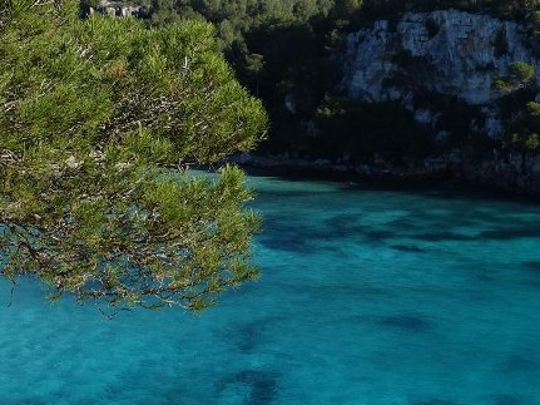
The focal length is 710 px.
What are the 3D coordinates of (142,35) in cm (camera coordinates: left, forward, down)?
(135, 756, -175)

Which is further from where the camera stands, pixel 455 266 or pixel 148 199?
pixel 455 266

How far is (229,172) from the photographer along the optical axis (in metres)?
6.99

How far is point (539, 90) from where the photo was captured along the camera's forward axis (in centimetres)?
4390

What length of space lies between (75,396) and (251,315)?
681 centimetres

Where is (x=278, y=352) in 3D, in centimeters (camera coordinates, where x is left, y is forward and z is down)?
(-22, 1869, 396)

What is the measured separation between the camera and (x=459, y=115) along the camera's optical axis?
159ft

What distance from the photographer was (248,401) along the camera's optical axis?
15872 millimetres

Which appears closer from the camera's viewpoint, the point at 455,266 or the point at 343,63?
the point at 455,266

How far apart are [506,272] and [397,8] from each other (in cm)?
3228

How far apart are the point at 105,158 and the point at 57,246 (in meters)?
1.04

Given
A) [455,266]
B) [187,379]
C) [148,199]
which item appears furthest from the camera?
[455,266]

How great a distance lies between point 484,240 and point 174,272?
84.7 ft

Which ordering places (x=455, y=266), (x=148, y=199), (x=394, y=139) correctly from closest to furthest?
(x=148, y=199), (x=455, y=266), (x=394, y=139)

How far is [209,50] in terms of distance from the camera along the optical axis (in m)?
7.67

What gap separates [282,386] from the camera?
1669 cm

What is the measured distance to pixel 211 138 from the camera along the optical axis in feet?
24.8

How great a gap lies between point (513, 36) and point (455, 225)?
1783 cm

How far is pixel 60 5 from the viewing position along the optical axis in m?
7.26

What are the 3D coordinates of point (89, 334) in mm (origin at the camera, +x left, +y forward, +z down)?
(5085, 19909, 3706)

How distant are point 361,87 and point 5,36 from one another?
4840cm

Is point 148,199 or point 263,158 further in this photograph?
point 263,158

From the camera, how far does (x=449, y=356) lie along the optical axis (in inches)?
729
